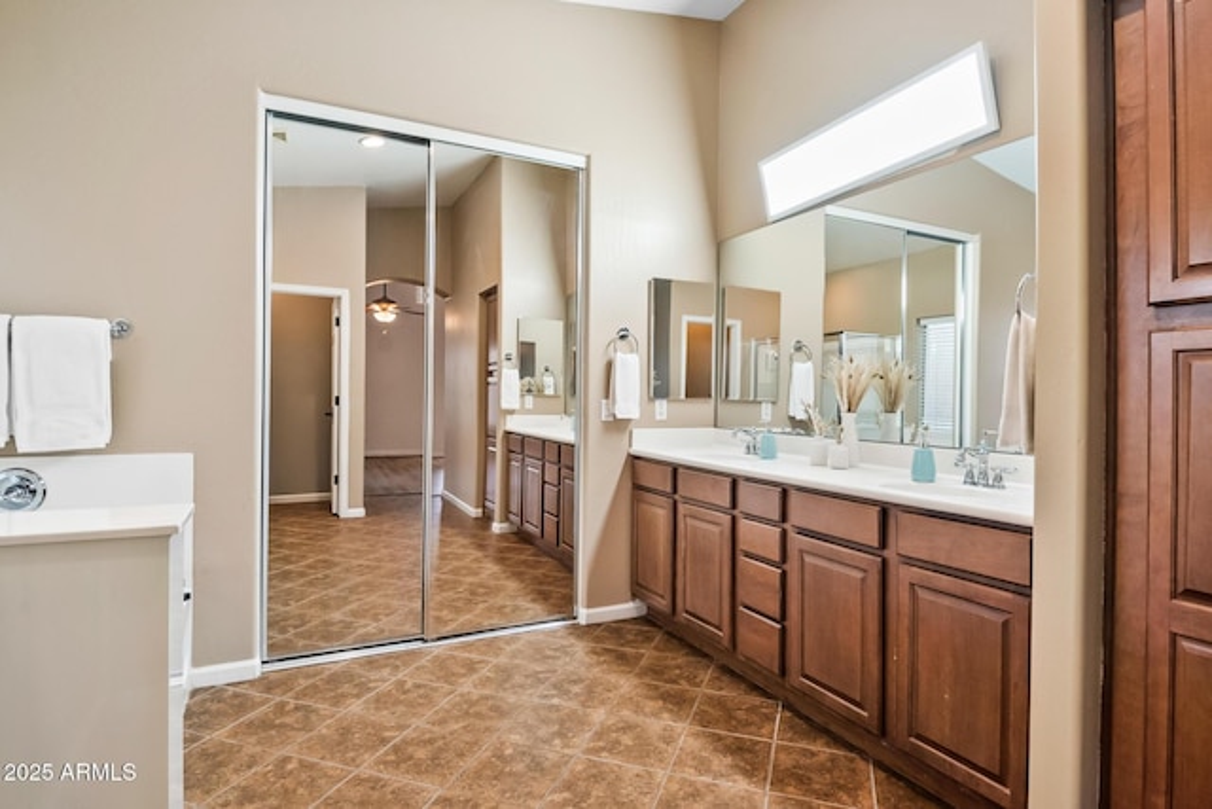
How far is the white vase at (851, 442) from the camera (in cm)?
275.0
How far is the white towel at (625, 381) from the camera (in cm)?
339.3
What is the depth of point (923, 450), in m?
2.369
